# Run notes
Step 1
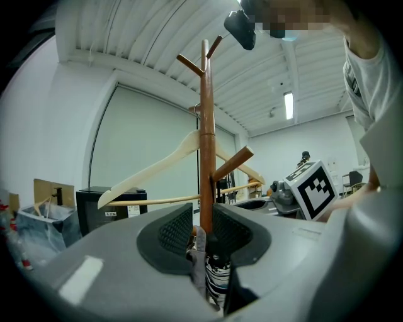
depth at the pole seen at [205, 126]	0.19 metres
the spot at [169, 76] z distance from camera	1.35 metres
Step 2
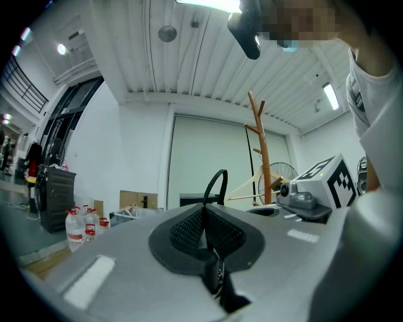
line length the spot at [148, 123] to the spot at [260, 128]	1.73 metres
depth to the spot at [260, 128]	0.45 metres
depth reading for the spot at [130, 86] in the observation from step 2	1.35 metres
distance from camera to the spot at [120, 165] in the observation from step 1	0.99 metres
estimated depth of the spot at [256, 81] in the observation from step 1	1.44 metres
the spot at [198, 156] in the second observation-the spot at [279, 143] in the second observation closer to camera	The spot at [198, 156] in the second observation
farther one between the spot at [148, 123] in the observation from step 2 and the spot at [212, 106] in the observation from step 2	The spot at [212, 106] in the observation from step 2
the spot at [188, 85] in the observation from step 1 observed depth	1.60 metres
